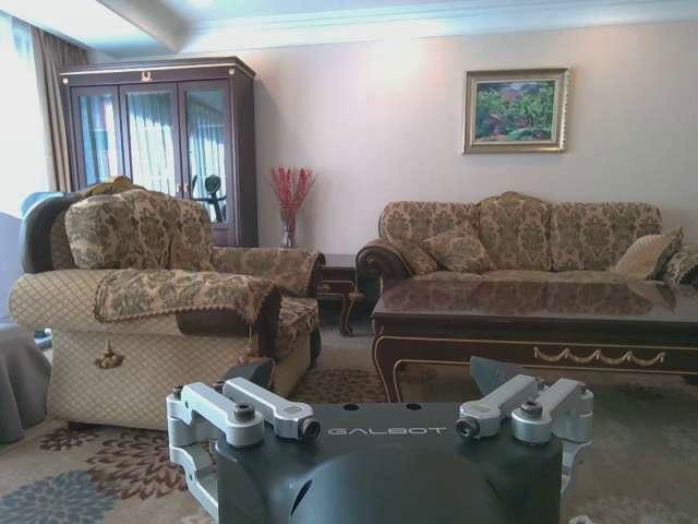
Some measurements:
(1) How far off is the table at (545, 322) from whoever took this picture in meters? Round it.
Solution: Approx. 1.6 meters
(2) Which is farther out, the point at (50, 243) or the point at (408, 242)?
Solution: The point at (408, 242)
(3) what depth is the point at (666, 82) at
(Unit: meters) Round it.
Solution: Approx. 3.2 meters
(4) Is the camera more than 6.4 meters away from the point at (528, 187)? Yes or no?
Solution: No
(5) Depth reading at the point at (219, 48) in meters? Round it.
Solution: Approx. 3.7 meters
